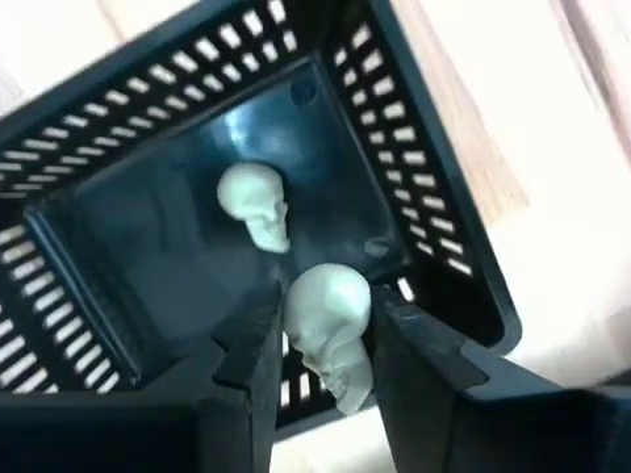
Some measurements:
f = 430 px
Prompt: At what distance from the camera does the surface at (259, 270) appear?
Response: about 0.166 m

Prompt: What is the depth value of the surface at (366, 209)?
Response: about 0.158 m

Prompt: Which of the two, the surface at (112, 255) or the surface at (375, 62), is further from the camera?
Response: the surface at (112, 255)

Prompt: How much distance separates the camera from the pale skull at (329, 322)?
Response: about 0.098 m

